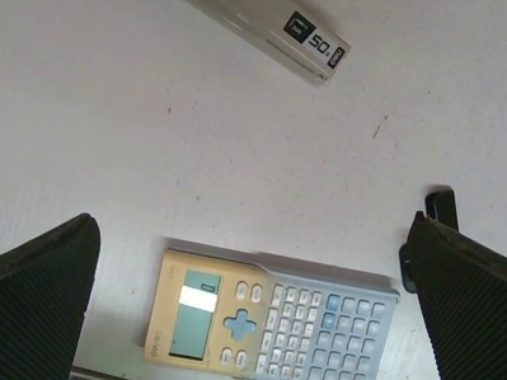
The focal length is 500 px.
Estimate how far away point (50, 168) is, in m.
0.319
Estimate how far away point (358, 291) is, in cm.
33.4
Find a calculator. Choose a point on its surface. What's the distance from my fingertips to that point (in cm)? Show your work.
Where the fingertips would meet: at (252, 226), depth ≈ 14.9 cm
Calculator: at (250, 318), depth ≈ 32.9 cm
Forward = object depth − fingertip depth = 32.9 − 14.9 = 18.0 cm
Right of the fingertips ≈ -0.3 cm
Down from the fingertips ≈ 8.2 cm
Distance = √(forward² + right² + down²) = √(18.0² + (-0.3)² + 8.2²) = 19.8 cm
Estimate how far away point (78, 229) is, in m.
0.133
